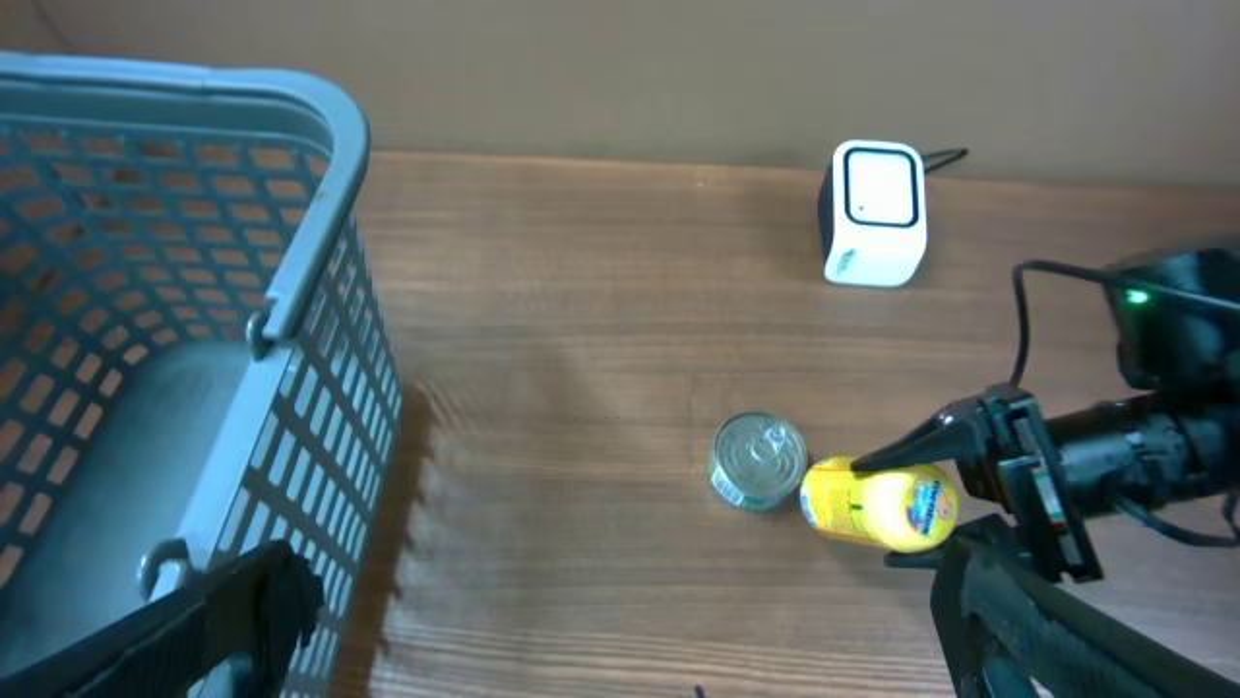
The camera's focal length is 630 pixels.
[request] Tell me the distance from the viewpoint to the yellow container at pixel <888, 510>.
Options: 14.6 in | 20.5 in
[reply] 14.6 in
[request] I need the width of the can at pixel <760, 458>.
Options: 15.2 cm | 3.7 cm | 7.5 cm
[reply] 7.5 cm
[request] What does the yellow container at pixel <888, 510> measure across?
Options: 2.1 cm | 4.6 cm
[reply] 4.6 cm
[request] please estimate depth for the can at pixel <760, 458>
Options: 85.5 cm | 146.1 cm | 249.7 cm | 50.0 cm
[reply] 50.0 cm
